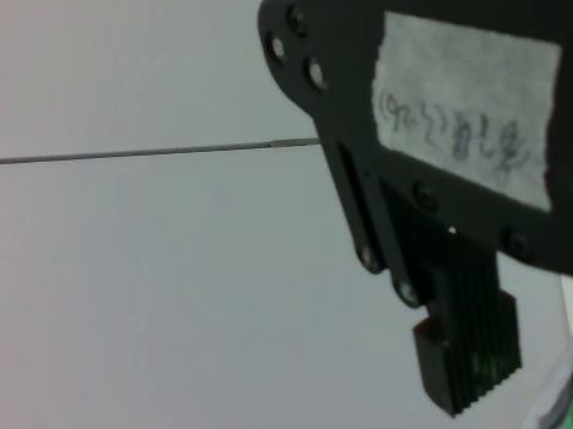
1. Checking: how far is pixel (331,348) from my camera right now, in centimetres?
Roughly 42.4 centimetres.
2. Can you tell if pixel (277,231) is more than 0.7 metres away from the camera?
no
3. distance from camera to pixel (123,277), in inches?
16.8 inches or so.
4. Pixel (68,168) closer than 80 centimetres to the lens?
yes
